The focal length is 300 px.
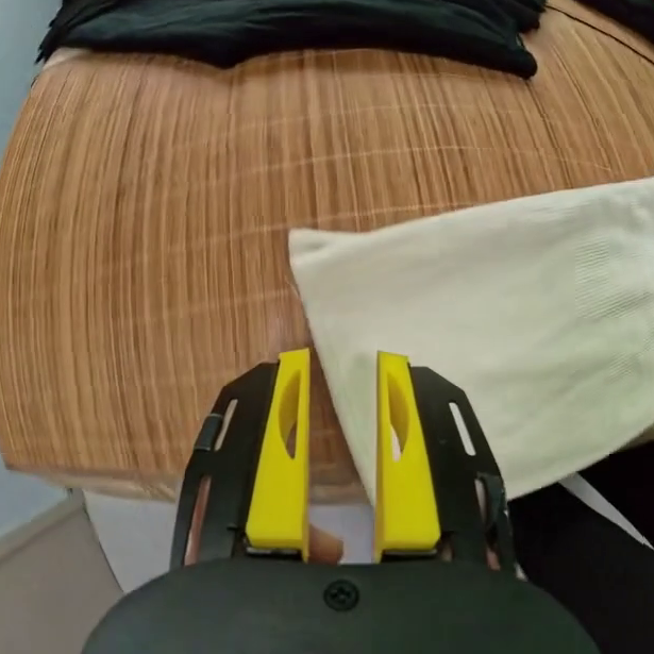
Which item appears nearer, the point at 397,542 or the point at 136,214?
the point at 397,542

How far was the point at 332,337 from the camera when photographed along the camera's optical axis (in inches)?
9.99

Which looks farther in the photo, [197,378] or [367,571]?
[197,378]

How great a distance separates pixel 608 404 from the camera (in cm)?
21.8

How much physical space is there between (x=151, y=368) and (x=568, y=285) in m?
0.429

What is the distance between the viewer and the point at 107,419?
276 mm

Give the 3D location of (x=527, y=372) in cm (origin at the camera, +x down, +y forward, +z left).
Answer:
(3.8, 23.4, -18.5)

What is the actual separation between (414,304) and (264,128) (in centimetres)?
24.2

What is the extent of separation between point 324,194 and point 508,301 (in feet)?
0.646

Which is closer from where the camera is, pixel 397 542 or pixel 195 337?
pixel 397 542

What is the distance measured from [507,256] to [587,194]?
0.488ft

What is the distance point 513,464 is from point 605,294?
208 millimetres

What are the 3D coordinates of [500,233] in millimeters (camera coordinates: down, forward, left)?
(-91, 244, -159)

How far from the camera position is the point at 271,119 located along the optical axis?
0.281 m

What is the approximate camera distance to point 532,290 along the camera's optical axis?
24.0 cm

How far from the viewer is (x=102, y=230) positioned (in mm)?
290

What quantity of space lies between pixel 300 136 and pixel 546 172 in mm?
266

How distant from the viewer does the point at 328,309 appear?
10.06 inches

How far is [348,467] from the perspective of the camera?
0.255 m

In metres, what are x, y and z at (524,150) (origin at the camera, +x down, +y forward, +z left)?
(-0.202, 0.255, -0.212)

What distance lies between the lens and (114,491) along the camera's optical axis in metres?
0.280
